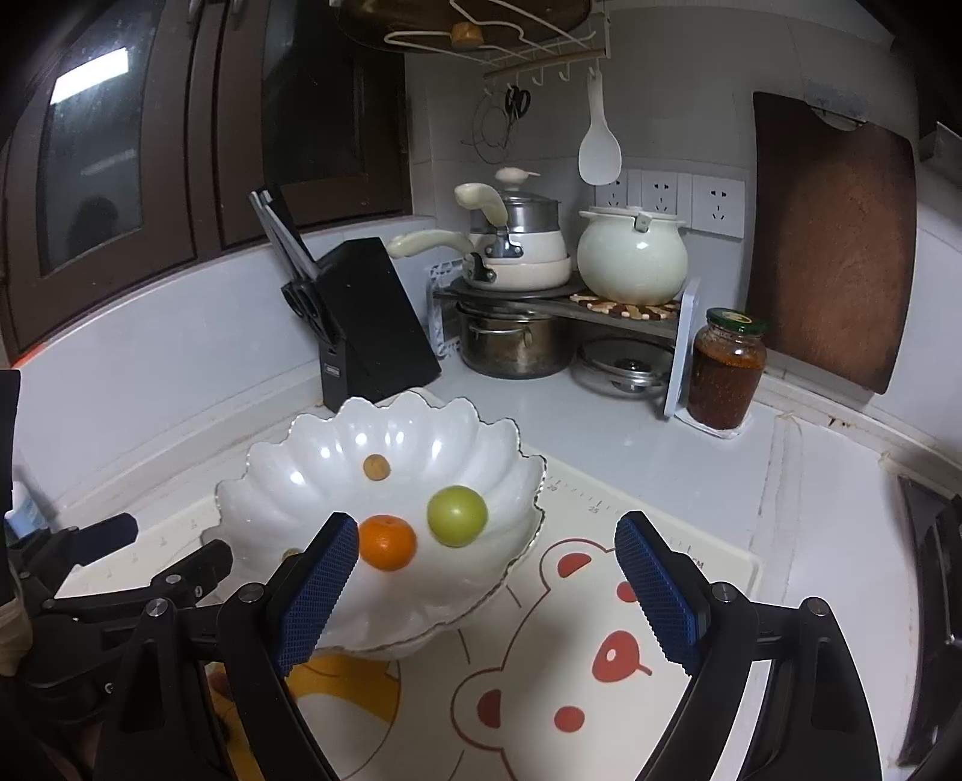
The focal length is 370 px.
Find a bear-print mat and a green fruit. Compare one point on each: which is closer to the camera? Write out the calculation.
Bear-print mat: pixel (578, 661), depth ~ 20.6 cm
Green fruit: pixel (457, 515), depth ~ 27.1 cm
Comparison: 20.6 < 27.1
Closer to the camera: bear-print mat
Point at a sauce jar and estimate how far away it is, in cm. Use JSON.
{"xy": [725, 370], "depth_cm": 37.8}
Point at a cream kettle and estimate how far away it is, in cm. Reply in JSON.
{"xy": [632, 259], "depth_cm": 41.1}
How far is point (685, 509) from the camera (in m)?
0.319
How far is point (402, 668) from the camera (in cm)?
20.5
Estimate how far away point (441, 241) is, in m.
0.424
